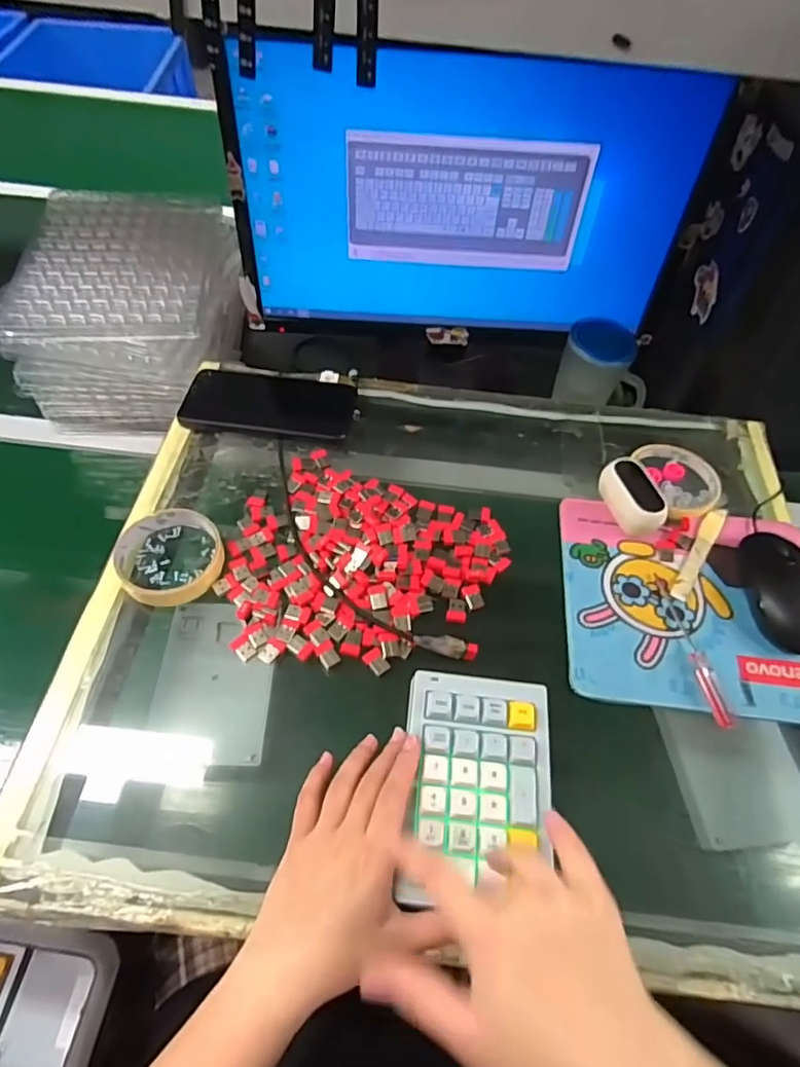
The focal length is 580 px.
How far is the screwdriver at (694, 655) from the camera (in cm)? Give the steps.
Edge pixels: (660, 583), (724, 729)
Real size across the line of sight: about 12.5 cm
Size in pixels = sqrt((724 - 660)^2 + (729 - 583)^2) = 159 px
Distance = focal length * real size / size in pixels = 580 * 12.5 / 159 = 45.6 cm
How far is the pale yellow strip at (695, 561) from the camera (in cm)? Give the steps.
Edge pixels: (719, 509), (676, 600)
Real size across the line of sight: about 8.9 cm
Size in pixels = sqrt((719 - 676)^2 + (600 - 509)^2) = 101 px
Distance = focal length * real size / size in pixels = 580 * 8.9 / 101 = 51.1 cm
